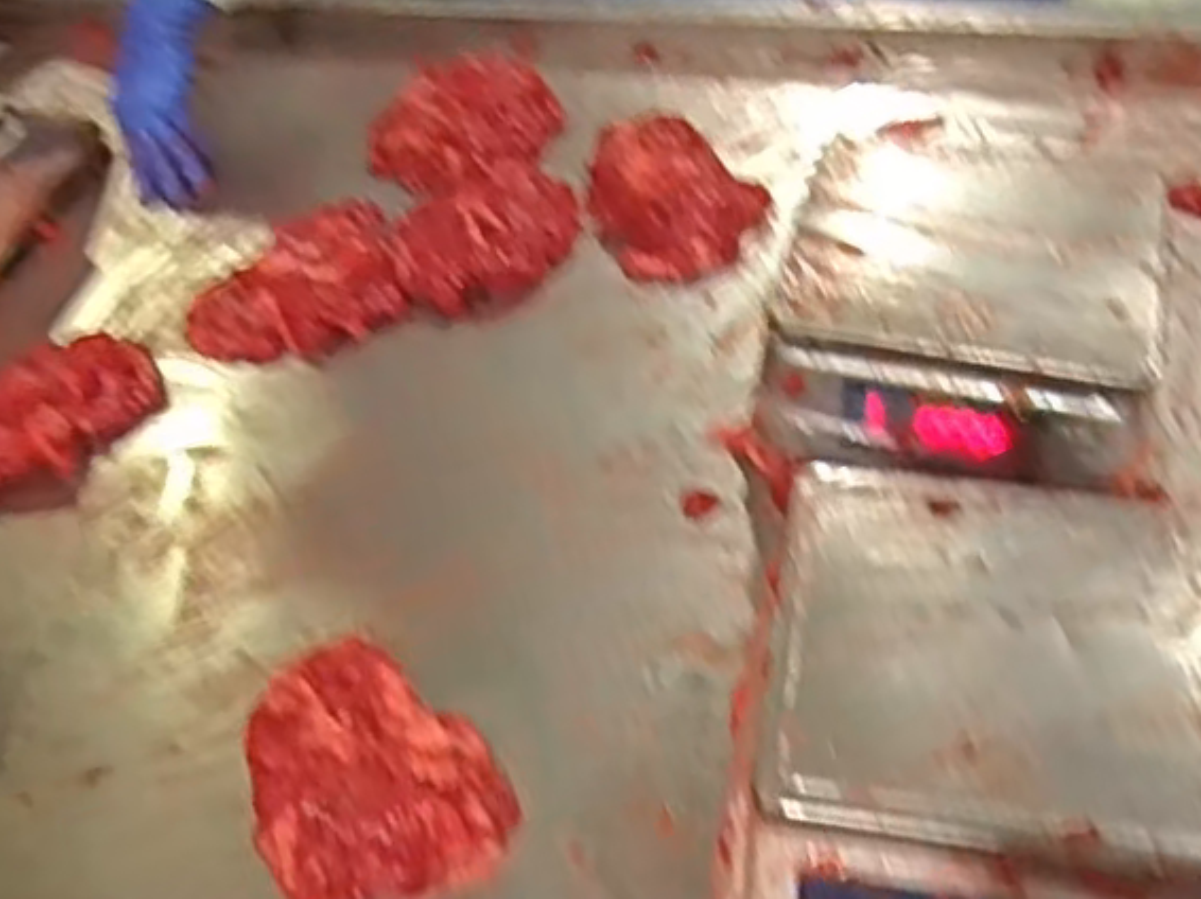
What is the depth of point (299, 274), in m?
0.90
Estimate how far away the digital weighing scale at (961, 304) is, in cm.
78.9
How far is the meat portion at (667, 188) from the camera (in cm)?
95.7
